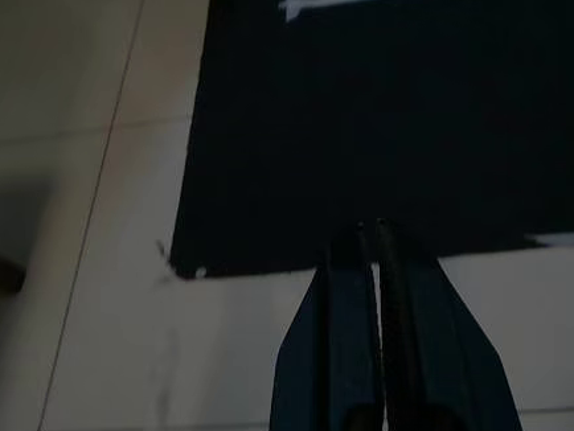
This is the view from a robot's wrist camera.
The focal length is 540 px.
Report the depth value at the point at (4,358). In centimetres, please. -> Approximately 91.7 centimetres.
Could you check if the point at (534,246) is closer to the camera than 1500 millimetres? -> yep
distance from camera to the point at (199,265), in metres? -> 0.902 metres from the camera.
